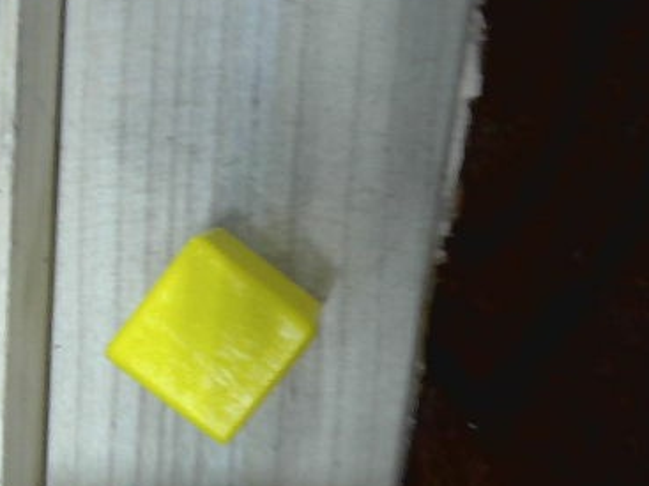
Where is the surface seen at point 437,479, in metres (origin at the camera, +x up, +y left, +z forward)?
(-0.064, -0.030, 0.222)

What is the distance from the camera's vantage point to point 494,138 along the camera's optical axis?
211mm

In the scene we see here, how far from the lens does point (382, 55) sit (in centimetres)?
29.1

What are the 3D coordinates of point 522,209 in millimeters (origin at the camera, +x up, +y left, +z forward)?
(9, -51, 214)

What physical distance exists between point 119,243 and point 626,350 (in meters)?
0.18

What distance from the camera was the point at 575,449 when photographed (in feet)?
0.73

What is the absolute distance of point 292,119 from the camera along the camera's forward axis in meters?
0.29

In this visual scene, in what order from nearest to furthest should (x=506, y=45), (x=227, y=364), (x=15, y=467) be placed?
(x=506, y=45) → (x=227, y=364) → (x=15, y=467)

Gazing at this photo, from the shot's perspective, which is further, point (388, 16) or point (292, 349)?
point (388, 16)

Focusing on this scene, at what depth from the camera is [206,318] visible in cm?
25.7

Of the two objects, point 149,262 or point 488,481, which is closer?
point 488,481

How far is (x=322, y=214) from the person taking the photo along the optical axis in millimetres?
298

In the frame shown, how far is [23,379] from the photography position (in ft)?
0.94

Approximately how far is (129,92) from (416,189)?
10.8 cm

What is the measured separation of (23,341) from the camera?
0.28 m

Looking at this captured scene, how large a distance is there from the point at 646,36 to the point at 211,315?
0.15 metres

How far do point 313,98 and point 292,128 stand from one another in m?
0.01

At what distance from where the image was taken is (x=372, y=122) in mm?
294

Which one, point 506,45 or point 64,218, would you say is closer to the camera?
point 506,45

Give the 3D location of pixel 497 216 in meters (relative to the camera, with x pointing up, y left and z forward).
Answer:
(0.007, -0.044, 0.213)

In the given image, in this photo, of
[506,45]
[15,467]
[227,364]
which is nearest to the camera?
[506,45]

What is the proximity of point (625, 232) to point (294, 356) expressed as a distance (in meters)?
0.10

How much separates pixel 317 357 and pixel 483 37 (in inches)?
5.53
